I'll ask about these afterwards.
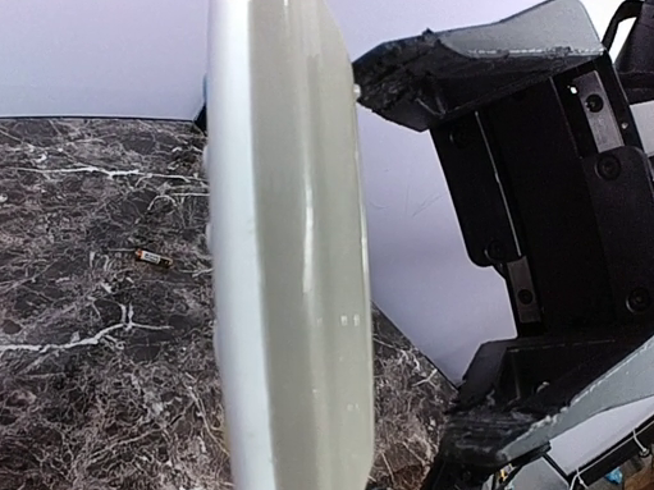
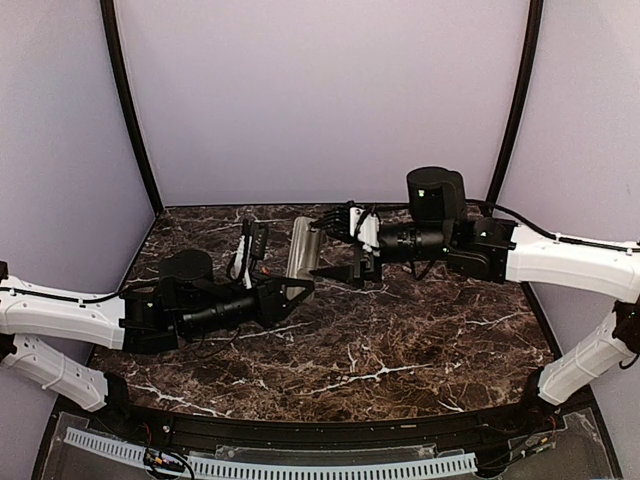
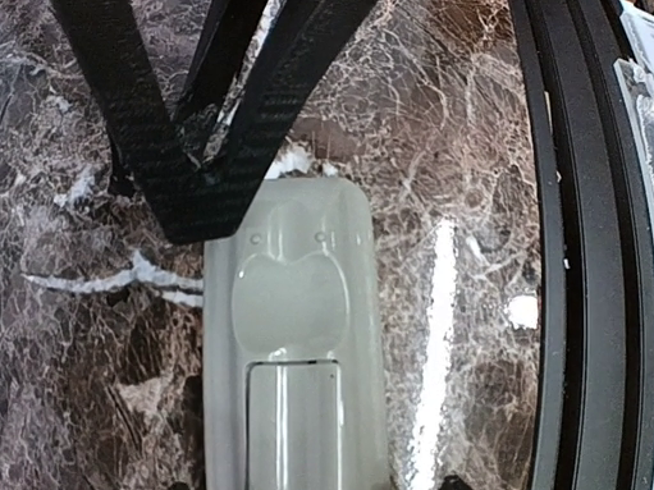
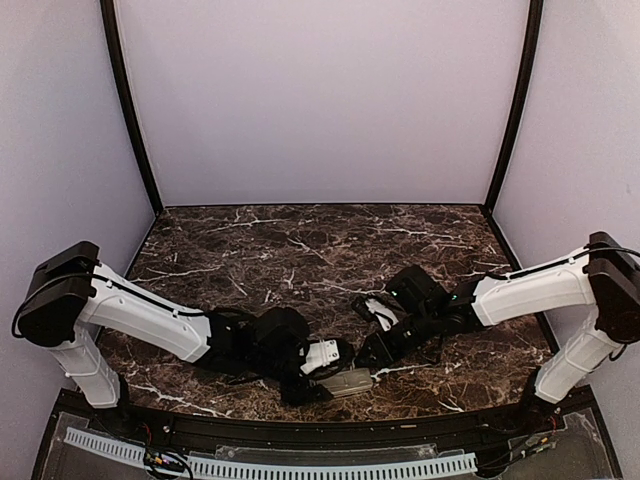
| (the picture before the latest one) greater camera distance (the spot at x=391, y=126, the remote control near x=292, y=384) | The spot at x=391, y=126 |
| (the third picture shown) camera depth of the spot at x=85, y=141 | 15 cm |
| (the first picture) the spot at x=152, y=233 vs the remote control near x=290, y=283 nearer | The remote control near x=290, y=283 |
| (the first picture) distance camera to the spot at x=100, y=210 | 47 cm |
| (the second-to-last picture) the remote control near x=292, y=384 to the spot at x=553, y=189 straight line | 12 cm |
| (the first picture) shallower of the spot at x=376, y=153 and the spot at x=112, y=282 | The spot at x=112, y=282 |
